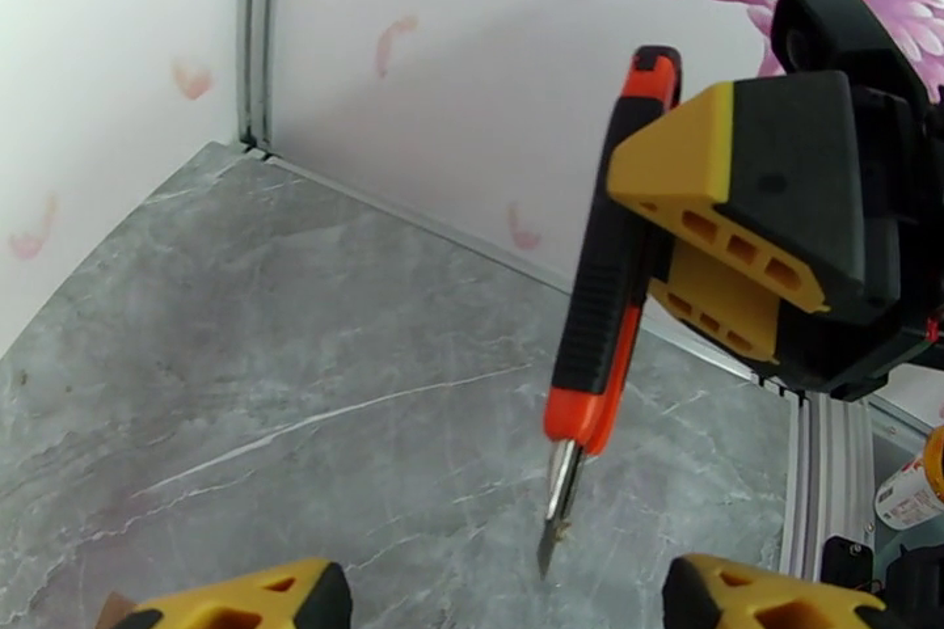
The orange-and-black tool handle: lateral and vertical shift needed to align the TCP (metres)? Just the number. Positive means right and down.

0.023, -0.026

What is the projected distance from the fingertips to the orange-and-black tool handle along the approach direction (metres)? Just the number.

0.067

